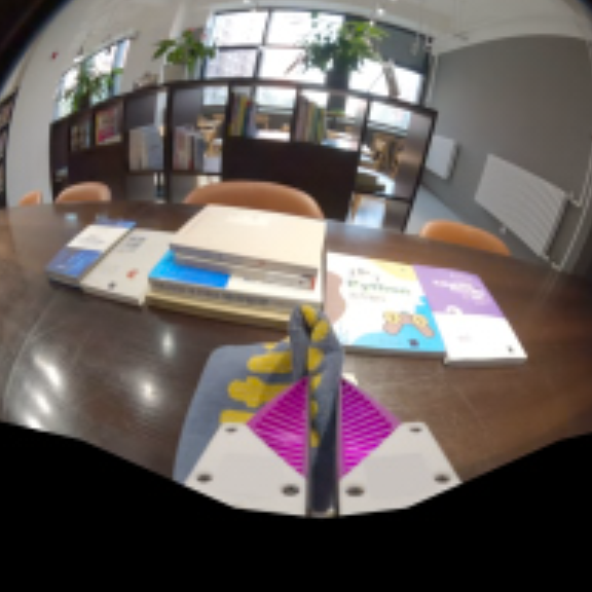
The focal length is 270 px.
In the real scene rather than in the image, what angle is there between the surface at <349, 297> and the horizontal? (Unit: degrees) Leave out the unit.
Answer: 2
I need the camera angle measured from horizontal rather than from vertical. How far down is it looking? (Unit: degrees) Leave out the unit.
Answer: 39
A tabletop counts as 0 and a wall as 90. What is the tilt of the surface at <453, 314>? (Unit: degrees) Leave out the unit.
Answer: 1
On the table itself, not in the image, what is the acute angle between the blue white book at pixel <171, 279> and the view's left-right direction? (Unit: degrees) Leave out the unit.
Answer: 6
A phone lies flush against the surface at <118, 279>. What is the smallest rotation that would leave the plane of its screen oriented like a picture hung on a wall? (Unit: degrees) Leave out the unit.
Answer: 89
